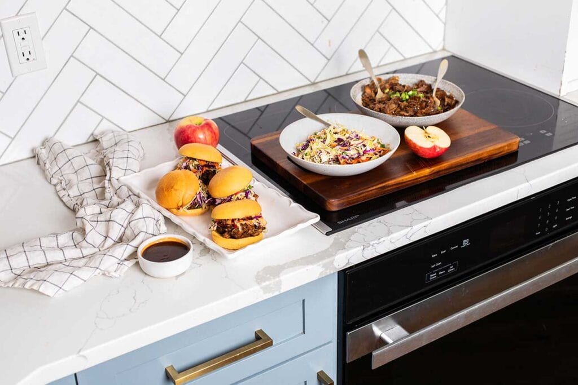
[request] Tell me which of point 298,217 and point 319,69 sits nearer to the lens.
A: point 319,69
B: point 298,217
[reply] B
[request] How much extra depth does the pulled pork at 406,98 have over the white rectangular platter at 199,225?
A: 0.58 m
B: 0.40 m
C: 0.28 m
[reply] C
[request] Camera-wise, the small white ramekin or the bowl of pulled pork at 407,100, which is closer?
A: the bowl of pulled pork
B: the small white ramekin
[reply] B
